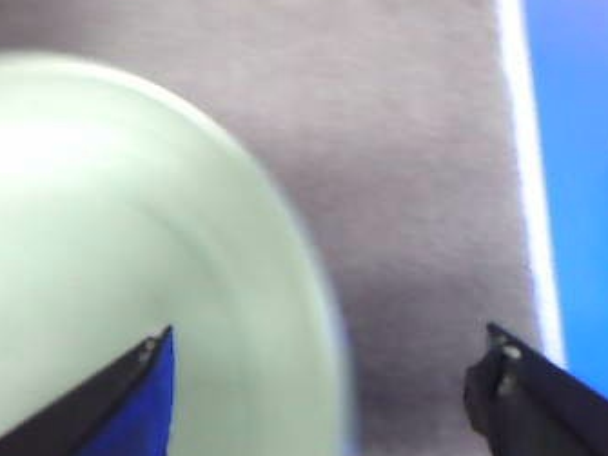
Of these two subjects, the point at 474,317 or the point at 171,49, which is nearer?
the point at 474,317

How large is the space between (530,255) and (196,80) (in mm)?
144

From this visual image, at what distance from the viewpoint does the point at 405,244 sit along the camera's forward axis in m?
0.283

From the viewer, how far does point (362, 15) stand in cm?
29.8

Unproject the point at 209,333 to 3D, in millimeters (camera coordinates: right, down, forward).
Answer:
(-31, 34, 271)

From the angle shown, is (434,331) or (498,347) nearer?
(498,347)

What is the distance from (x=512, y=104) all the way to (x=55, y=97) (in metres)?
0.151

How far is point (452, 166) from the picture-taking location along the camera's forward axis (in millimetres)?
280

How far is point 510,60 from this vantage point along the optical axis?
277 millimetres

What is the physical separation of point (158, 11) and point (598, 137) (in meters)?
0.820

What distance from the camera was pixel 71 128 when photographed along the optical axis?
27.4cm

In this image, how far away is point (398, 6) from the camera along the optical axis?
0.293 metres

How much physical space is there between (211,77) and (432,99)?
89 mm

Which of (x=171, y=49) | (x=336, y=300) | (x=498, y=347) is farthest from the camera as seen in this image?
(x=171, y=49)

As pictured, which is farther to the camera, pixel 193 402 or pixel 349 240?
pixel 349 240

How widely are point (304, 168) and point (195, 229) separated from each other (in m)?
0.049

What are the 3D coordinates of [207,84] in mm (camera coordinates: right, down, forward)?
(-37, -56, 320)

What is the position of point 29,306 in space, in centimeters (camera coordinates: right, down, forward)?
(-8.6, 2.4, 26.4)

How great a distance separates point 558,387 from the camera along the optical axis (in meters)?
0.106

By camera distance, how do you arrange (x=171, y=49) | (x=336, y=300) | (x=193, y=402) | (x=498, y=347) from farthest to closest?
(x=171, y=49), (x=336, y=300), (x=193, y=402), (x=498, y=347)

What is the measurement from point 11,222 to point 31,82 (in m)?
0.046

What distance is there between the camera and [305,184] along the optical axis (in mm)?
299

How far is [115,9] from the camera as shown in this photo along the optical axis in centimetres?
34.1
